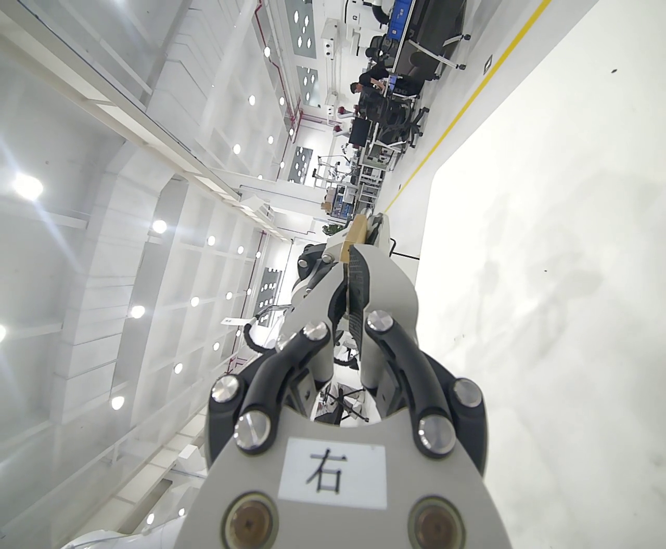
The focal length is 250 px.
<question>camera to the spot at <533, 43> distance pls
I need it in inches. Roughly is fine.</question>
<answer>58</answer>
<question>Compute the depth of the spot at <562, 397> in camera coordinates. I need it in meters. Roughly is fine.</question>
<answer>0.18</answer>
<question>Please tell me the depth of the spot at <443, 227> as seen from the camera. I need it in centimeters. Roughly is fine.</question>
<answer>47</answer>
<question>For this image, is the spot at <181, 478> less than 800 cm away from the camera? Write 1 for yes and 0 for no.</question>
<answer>1</answer>
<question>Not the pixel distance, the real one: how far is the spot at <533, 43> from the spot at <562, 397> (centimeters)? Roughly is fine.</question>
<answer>222</answer>
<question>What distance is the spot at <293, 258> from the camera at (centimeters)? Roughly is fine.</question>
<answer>669</answer>
